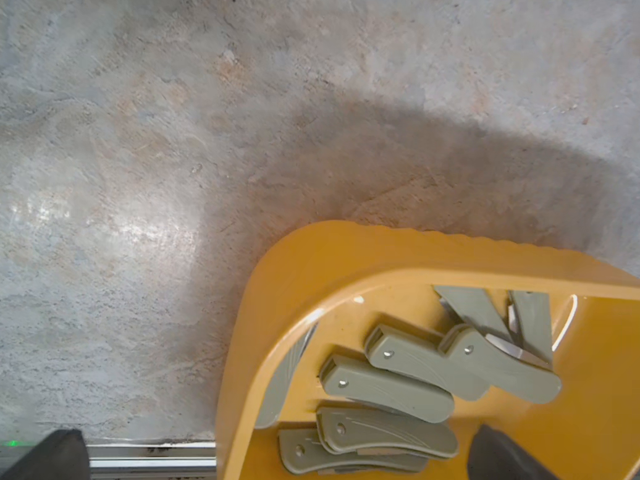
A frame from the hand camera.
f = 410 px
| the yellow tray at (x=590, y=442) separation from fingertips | 249 millimeters |
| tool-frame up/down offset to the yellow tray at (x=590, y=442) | down: 137 millimeters |
